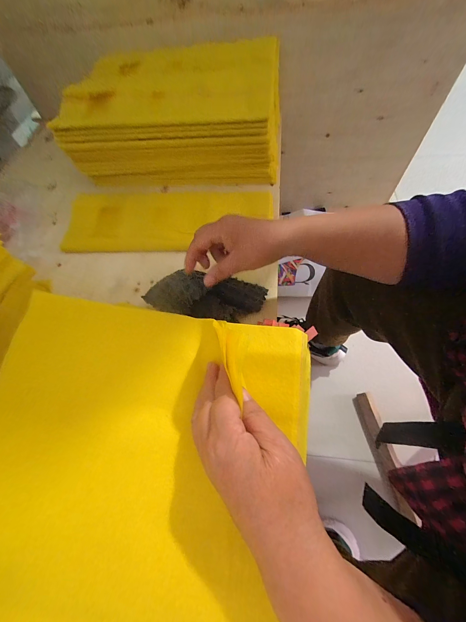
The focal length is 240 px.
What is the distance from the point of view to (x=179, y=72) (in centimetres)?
47.7

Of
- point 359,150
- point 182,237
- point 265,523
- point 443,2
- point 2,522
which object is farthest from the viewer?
point 359,150

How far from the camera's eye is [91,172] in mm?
458

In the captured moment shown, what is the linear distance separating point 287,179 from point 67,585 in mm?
914

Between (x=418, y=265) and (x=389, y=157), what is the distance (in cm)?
59.8

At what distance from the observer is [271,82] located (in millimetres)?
464

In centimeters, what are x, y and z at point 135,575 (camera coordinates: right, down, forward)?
(-7.4, 20.1, 18.3)

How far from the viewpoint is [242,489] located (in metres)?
0.154

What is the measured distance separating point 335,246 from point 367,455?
0.603 meters

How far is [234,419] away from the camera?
179 millimetres

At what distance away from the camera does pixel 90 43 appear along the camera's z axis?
0.548 metres

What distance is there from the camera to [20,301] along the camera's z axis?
0.332 meters

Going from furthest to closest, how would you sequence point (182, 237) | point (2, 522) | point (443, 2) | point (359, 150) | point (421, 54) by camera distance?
point (359, 150)
point (421, 54)
point (443, 2)
point (182, 237)
point (2, 522)

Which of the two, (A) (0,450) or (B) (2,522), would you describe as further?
(A) (0,450)

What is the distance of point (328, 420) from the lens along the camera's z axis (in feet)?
2.156

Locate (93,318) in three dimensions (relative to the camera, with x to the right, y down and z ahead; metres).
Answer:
(-0.156, 0.009, 0.270)

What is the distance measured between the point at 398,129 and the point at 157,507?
89.9 cm

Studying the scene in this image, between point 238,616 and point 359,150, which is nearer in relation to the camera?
point 238,616

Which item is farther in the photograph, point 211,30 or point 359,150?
point 359,150

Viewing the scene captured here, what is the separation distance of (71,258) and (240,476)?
43.8 cm

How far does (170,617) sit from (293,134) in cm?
84.3

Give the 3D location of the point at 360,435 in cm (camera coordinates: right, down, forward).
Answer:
(33.8, 32.8, 63.5)

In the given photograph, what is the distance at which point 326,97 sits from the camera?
1.841ft
